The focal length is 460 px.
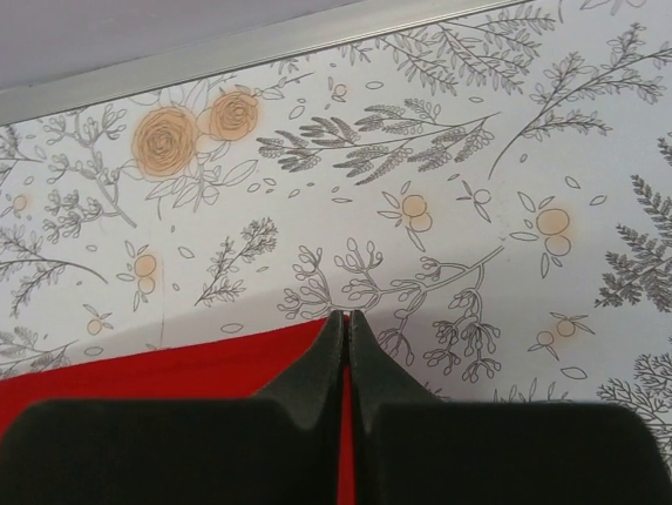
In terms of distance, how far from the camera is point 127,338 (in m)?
0.23

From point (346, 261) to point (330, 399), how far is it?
5.10 inches

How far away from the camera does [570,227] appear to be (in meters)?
0.18

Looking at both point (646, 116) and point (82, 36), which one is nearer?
point (646, 116)

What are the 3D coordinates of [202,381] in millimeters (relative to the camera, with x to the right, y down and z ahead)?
(-65, 63, 225)

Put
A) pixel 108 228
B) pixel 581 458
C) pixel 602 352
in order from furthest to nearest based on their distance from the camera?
pixel 108 228 > pixel 602 352 > pixel 581 458

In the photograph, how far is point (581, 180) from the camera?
0.18 meters

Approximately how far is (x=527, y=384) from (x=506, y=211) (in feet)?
0.23

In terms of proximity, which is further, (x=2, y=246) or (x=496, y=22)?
(x=2, y=246)

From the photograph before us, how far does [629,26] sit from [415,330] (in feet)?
0.51

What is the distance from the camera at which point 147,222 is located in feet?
0.79

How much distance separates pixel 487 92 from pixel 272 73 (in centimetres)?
10.5

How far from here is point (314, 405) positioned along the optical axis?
76 mm

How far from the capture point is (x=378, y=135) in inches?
8.36

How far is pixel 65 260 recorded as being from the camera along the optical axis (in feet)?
0.82

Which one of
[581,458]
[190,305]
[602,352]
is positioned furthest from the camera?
[190,305]

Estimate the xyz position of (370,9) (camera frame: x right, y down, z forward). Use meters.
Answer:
(0.017, -0.118, 0.224)

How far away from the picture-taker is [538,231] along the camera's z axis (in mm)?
187

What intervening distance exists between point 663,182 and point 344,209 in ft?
0.43

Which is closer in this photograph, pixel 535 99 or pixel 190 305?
pixel 535 99

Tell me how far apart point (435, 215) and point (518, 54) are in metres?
0.08

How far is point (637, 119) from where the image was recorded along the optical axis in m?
0.18

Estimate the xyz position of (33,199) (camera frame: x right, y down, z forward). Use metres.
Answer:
(-0.170, -0.030, 0.263)
